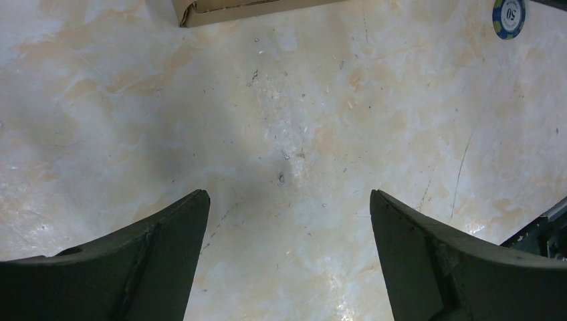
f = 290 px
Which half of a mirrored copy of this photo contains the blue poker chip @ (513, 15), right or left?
Left.

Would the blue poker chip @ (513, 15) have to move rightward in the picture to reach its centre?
No.

